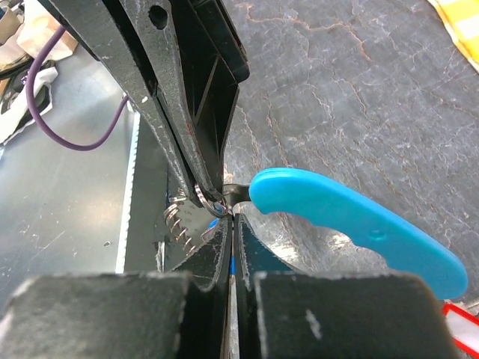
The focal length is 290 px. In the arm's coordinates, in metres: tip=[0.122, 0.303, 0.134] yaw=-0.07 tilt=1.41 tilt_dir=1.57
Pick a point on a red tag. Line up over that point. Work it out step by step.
Red tag: pixel (462, 324)
Spot straight below the gripper: (234, 221)
Offset right in the image ≈ 0.106 m
Offset up in the image ≈ -0.045 m
Image right, in the arm's axes = (cos(yaw), sin(yaw)) = (cos(-0.07), sin(-0.07)) = (0.998, -0.070)
Image up, in the arm's axes = (-sin(yaw), cos(yaw)) = (0.070, 0.998)
Move = offset right × image right + offset up × image up = 0.106 × (0.998, -0.070) + (-0.045) × (0.070, 0.998) = (0.103, -0.052) m
Goal = tip + move = (0.122, 0.303) + (0.103, -0.052) = (0.225, 0.251) m
Length of the move = √(0.103² + (-0.052)²) = 0.115 m
Lined up before the move (within 0.02 m)? 0.115 ≥ 0.02, so no
